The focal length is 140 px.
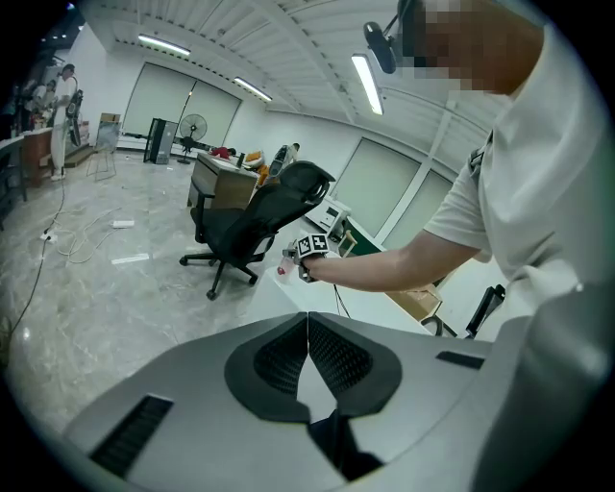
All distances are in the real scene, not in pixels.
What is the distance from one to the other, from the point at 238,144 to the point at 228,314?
5.629 meters

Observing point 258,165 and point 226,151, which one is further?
point 258,165

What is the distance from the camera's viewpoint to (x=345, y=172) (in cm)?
328.2

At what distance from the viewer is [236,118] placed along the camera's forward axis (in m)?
3.688

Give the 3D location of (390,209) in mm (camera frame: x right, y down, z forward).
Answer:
(1851, -796, 2908)

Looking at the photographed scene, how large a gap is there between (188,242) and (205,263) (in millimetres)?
337

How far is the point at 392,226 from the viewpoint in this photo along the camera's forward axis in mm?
2896

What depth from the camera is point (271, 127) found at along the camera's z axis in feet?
13.546

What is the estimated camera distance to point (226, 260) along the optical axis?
2.723ft

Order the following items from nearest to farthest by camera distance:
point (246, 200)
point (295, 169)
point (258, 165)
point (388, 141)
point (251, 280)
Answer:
point (295, 169), point (251, 280), point (246, 200), point (388, 141), point (258, 165)

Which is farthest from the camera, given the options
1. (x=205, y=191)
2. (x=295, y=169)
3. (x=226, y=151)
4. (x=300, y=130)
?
(x=300, y=130)

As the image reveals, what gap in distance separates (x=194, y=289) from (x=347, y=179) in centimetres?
358.0

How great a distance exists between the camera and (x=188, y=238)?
1.234 metres

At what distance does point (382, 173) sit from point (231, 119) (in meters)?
5.045

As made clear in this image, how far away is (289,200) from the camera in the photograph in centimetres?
64.5

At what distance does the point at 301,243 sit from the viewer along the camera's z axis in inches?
18.31

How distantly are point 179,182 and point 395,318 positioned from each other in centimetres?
365.4

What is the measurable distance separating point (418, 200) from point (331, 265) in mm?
3325

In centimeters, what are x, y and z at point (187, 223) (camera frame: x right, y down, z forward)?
(-137.4, -26.0, 139.7)

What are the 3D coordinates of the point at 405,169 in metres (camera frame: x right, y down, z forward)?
(2.143, -1.654, 2.576)

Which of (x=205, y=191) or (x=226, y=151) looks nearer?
(x=205, y=191)

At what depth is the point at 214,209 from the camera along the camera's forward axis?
1.025 meters

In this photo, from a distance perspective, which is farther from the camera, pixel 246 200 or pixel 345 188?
pixel 345 188
